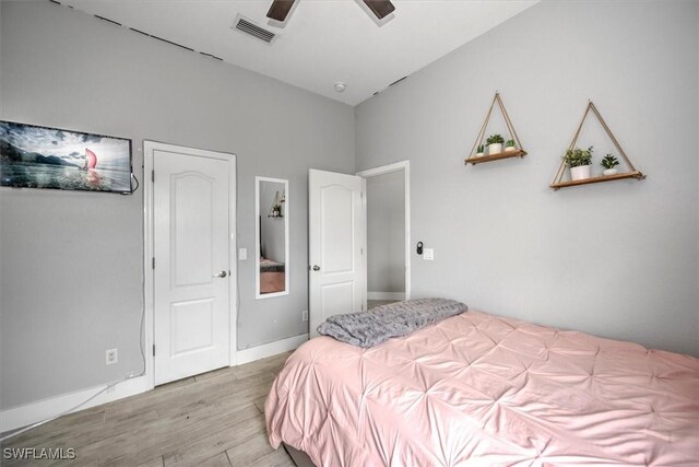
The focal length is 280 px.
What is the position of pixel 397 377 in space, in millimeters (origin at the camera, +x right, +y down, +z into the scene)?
(208, 630, 1240)

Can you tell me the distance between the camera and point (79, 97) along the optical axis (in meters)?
2.15

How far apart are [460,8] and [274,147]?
2.06 m

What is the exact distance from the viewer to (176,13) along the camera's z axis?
2186 millimetres

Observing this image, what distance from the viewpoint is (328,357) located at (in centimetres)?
148

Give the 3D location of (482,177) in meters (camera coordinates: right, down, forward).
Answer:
(1.14, -0.48, 2.43)

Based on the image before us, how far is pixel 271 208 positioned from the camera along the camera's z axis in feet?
10.1

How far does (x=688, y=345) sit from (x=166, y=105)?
401cm

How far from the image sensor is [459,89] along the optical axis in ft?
8.52

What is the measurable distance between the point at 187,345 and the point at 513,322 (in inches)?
108

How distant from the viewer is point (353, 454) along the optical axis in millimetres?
1146

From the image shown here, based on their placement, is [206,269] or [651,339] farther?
[206,269]

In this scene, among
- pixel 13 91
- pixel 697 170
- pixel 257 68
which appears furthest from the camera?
pixel 257 68

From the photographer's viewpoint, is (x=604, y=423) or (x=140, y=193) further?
(x=140, y=193)

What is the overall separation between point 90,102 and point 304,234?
2.12 m

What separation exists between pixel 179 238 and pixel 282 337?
1.48 meters

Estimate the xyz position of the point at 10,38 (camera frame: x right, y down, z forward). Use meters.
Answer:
(-2.30, -1.32, 1.93)

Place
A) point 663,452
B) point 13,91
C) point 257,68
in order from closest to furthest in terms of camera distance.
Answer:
point 663,452
point 13,91
point 257,68

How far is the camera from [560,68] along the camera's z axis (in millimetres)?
1980

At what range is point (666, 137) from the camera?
1596mm

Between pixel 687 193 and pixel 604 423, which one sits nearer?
pixel 604 423

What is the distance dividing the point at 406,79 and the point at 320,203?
164cm

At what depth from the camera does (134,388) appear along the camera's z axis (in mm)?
2326
